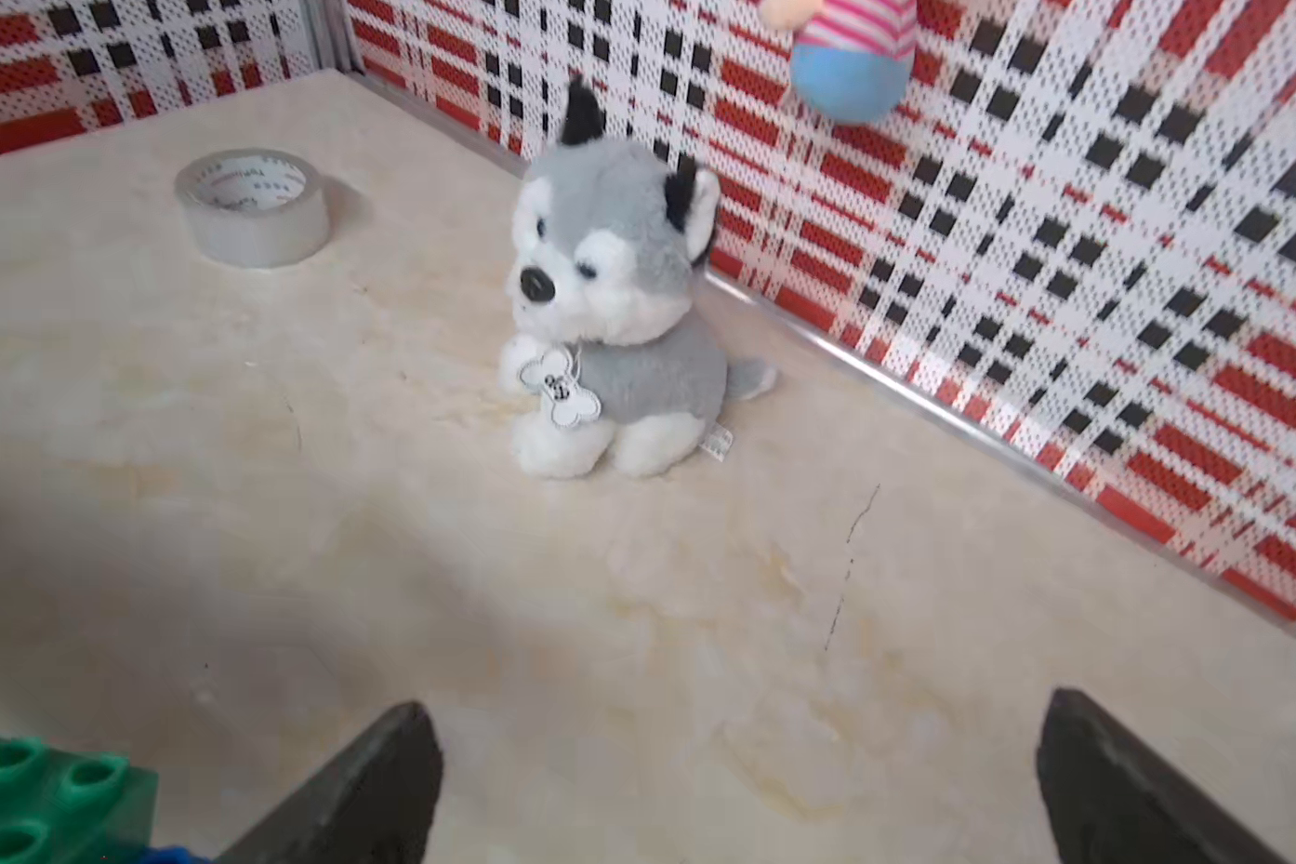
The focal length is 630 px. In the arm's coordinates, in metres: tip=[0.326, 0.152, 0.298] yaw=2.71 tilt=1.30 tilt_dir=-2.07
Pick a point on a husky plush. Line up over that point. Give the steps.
Husky plush: at (623, 365)
Spot straight below the gripper: below the picture
Error right in the picture ≈ -0.032 m
Error up in the picture ≈ 0.263 m
Picture right, in the arm's axes = (cos(yaw), sin(yaw)) = (cos(2.71), sin(2.71)) = (-0.908, 0.418)
Picture up, in the arm's axes = (-sin(yaw), cos(yaw)) = (-0.418, -0.908)
Move = error right × picture right + error up × picture up = -0.032 × (-0.908, 0.418) + 0.263 × (-0.418, -0.908) = (-0.081, -0.252) m
New position = tip + move = (0.326, 0.152) + (-0.081, -0.252) = (0.245, -0.100) m
Distance to move = √((-0.081)² + (-0.252)²) = 0.265 m
Lined up already (within 0.02 m)? 0.265 ≥ 0.02, so no
